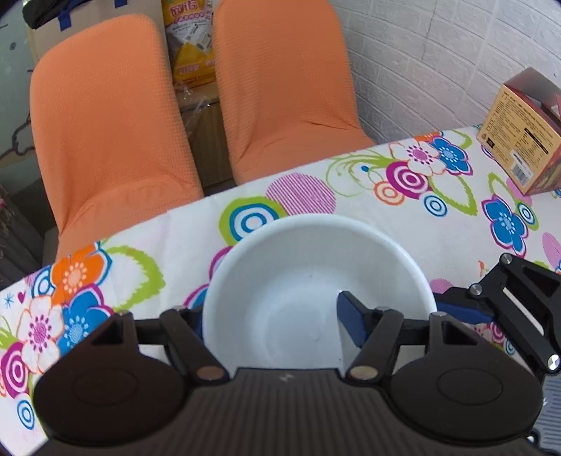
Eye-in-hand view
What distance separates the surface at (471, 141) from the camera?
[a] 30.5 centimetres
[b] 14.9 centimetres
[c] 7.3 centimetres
a
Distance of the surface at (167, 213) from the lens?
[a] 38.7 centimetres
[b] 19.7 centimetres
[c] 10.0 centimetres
b
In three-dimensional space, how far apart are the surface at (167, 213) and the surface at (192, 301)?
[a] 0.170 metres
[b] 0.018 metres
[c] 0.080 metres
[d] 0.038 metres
c
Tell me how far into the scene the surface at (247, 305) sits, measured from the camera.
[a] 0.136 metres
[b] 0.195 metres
a
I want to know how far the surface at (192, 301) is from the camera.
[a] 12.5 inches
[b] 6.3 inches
b
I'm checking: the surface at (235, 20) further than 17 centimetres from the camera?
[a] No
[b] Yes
b
